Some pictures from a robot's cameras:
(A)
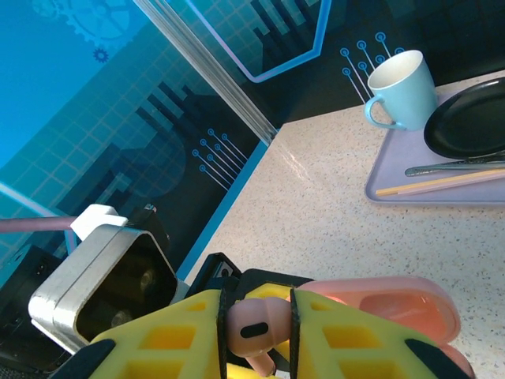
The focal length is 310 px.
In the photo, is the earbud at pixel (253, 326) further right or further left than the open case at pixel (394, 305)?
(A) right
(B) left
B
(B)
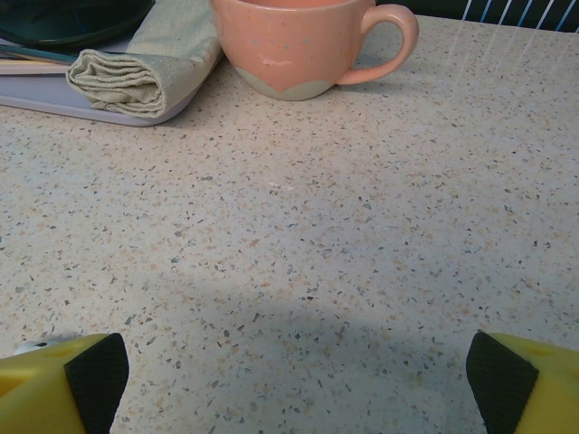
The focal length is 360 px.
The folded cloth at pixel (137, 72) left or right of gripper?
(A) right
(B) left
B
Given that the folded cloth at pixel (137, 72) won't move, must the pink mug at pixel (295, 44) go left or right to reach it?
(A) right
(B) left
B
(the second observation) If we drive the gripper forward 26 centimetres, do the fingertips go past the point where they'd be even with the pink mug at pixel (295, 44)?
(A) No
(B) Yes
B
